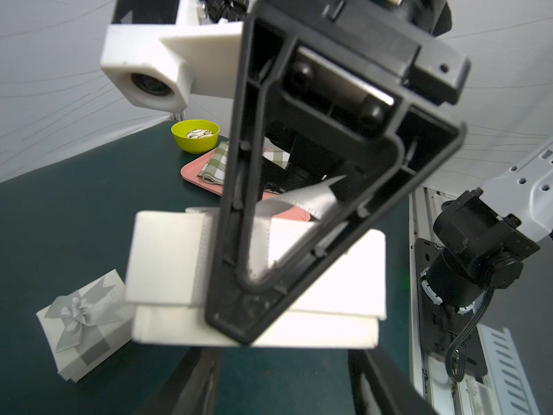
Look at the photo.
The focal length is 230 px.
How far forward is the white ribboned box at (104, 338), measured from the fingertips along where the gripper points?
8.5 centimeters.

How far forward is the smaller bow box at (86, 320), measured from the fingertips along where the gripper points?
9.6 centimeters.

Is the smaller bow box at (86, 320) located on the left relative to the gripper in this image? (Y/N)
Y.

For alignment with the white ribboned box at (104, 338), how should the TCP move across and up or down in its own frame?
17.8 centimeters left and 12.9 centimeters down.

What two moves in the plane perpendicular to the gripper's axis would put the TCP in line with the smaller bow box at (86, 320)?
20.0 centimeters left and 11.9 centimeters down.

